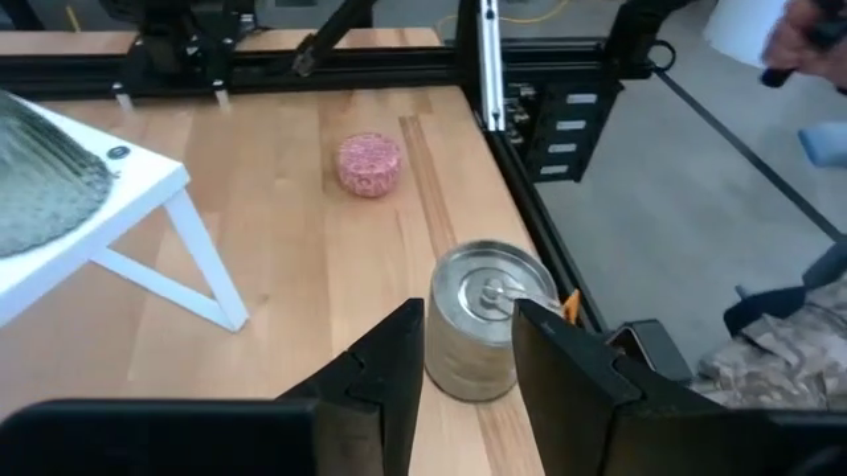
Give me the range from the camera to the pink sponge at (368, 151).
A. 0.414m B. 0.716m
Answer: A
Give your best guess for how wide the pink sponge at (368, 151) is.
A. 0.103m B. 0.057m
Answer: B
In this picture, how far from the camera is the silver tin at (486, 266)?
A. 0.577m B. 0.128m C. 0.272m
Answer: C
